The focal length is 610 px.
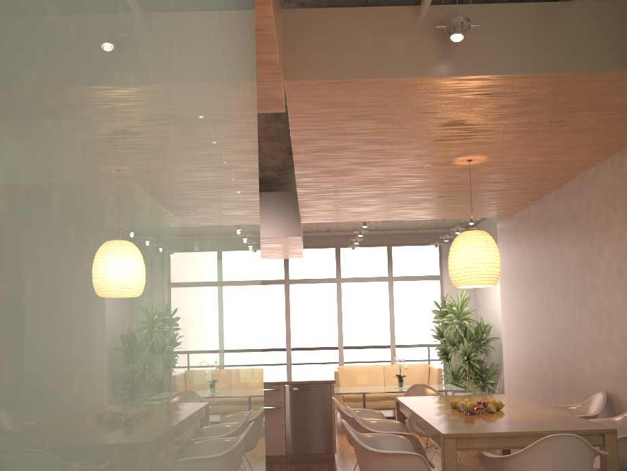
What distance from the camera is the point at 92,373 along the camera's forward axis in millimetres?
305

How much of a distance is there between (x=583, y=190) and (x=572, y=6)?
2.46 meters

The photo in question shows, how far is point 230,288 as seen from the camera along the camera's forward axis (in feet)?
2.79

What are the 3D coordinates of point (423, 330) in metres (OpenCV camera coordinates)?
(2.16, 1.86, 11.75)

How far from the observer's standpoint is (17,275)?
234 mm

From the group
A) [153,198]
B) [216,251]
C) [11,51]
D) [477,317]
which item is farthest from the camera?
[477,317]

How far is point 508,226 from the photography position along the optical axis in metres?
7.61

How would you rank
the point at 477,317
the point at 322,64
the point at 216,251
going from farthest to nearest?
the point at 477,317 → the point at 322,64 → the point at 216,251

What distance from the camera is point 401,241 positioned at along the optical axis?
11985mm

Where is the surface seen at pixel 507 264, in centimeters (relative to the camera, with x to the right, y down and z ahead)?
(244, 37, 765)

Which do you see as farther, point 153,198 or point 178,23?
point 178,23

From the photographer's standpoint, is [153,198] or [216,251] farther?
[216,251]

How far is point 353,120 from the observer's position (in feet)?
13.2

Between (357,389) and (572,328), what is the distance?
395cm

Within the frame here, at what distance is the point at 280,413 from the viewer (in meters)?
6.54

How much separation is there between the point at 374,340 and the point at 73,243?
38.3 feet

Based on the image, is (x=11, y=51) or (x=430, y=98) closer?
(x=11, y=51)

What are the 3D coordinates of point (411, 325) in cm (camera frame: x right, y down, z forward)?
(192, 175, 1176)

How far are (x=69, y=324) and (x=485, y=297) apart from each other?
37.1ft

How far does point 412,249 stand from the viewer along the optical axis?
12002 millimetres

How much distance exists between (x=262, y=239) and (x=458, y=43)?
15.3ft

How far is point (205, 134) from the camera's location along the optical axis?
2.27ft

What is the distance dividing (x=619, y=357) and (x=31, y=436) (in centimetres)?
535
